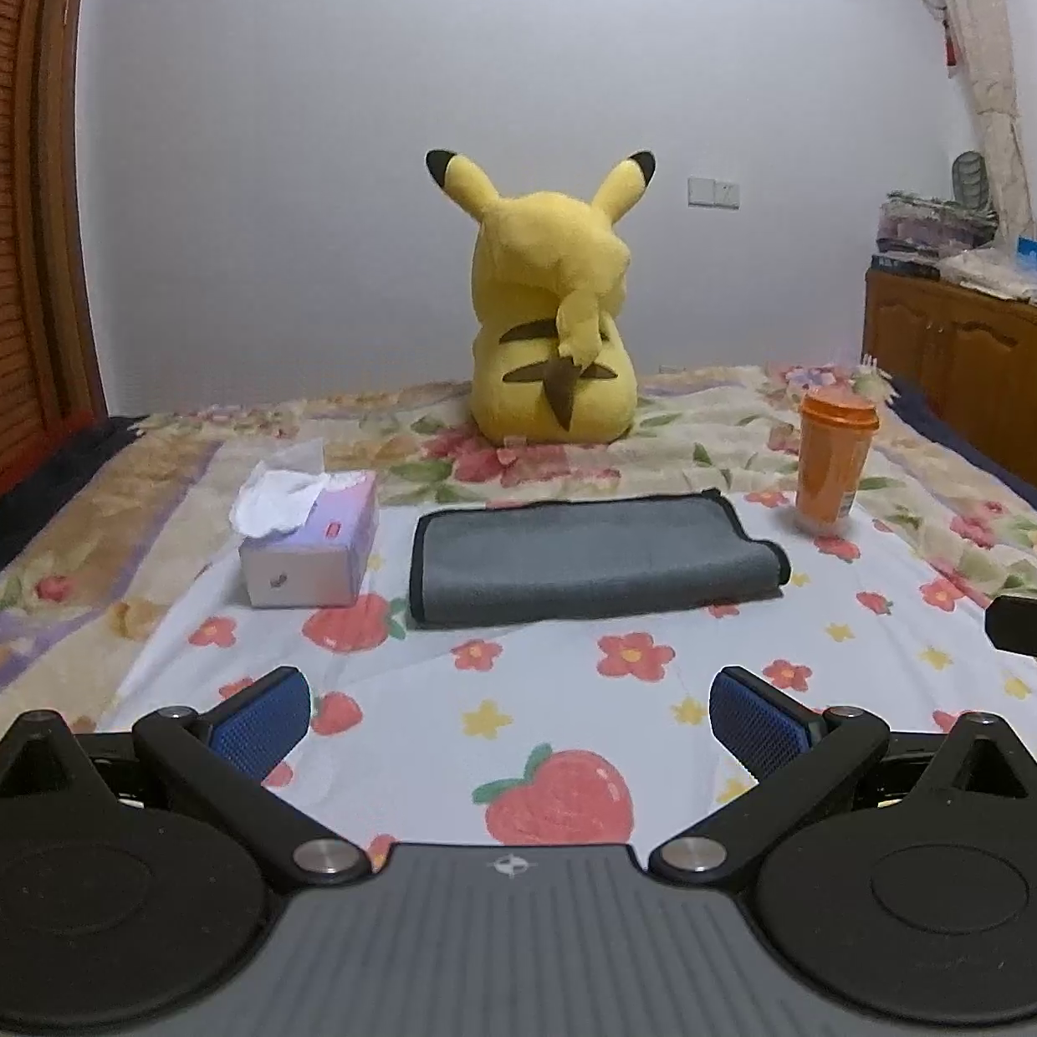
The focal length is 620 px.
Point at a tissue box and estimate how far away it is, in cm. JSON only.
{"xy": [310, 567], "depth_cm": 46.2}
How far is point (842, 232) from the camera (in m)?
1.689
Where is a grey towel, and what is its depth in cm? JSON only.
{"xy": [641, 555], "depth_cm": 51.3}
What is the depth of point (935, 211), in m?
1.378
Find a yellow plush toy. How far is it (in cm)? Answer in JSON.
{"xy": [552, 374], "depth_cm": 78.2}
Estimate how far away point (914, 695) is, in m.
0.352
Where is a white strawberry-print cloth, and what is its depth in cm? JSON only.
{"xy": [548, 733], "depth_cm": 35.4}
